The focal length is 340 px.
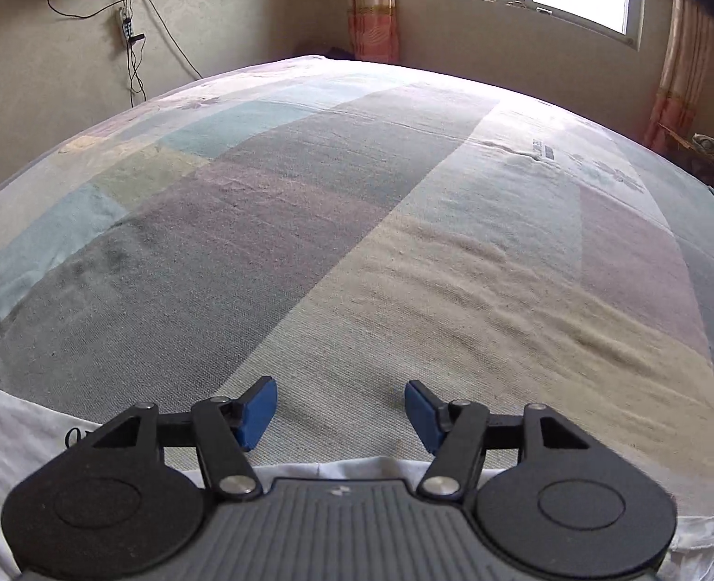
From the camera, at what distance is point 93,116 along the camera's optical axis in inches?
39.06

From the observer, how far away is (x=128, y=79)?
3.459 feet

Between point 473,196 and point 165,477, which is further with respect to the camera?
point 473,196

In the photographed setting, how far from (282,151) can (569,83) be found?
1971 mm

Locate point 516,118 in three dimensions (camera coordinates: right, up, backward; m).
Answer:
(0.329, 0.356, -0.592)

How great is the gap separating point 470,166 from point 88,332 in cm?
41.4

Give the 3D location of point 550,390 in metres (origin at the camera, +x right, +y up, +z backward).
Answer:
(0.116, -0.058, -0.176)

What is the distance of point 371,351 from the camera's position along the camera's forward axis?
0.192 meters

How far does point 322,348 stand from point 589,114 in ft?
7.056

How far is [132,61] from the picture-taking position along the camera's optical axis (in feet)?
3.349

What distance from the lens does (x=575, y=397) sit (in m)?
0.172

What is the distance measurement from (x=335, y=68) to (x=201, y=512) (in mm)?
1153

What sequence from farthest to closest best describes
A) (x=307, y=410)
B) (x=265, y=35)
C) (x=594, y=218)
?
(x=265, y=35)
(x=594, y=218)
(x=307, y=410)

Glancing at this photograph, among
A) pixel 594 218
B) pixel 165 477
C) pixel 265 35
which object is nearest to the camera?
pixel 165 477

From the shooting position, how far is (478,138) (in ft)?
1.495

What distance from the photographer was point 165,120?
534mm

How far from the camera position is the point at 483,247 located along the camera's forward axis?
0.864 ft

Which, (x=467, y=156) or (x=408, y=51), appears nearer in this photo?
(x=467, y=156)

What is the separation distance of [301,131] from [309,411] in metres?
0.394

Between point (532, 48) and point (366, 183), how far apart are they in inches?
77.95

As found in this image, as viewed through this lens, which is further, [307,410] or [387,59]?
[387,59]

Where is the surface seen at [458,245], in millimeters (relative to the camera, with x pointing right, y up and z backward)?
(80, 36, -264)

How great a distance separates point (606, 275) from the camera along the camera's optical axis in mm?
251
